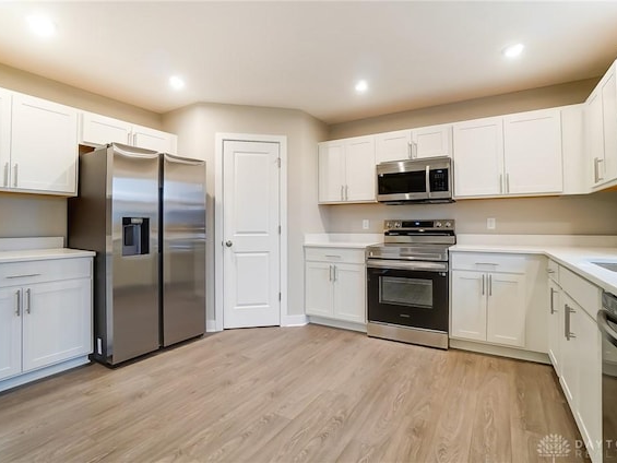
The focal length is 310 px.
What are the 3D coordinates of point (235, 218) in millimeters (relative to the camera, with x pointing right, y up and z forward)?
(-804, 139, 3443)

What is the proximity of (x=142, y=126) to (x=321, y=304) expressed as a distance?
283cm

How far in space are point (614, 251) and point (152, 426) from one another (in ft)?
11.1

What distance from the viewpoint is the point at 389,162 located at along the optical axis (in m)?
3.35

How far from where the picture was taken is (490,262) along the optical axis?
2.65 meters

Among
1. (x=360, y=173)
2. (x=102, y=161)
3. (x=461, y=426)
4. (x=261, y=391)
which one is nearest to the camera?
(x=461, y=426)

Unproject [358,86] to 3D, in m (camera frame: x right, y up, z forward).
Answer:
(0.49, 1.41, 3.04)

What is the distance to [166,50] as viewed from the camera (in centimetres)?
241

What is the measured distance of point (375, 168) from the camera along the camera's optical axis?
3.49 metres

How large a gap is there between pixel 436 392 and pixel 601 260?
1.29 meters

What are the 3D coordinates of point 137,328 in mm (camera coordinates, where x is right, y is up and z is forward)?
(-1442, -813, 2634)

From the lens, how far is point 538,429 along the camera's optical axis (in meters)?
1.71

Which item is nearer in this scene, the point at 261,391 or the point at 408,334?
the point at 261,391

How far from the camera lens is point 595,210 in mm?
2793

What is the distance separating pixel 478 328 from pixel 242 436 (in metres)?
2.11

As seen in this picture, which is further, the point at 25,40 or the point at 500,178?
the point at 500,178

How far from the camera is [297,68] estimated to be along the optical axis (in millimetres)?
2689

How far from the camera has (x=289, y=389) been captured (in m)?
2.17

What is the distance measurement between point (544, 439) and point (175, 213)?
306 centimetres

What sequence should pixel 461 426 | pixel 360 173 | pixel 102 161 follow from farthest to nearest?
pixel 360 173, pixel 102 161, pixel 461 426

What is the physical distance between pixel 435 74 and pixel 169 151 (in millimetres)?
2825

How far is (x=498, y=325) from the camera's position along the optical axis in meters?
2.63
